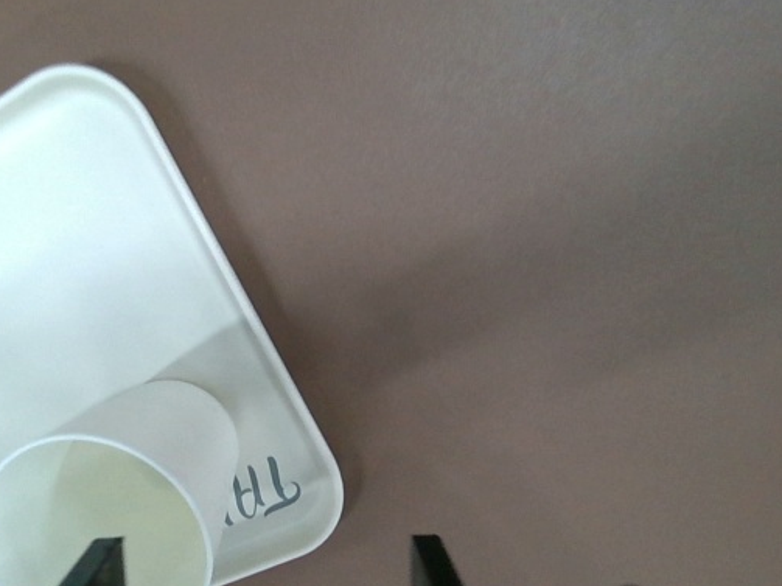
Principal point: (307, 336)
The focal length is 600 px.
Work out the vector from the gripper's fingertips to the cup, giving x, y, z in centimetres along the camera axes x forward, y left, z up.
(5.3, 8.6, -0.2)

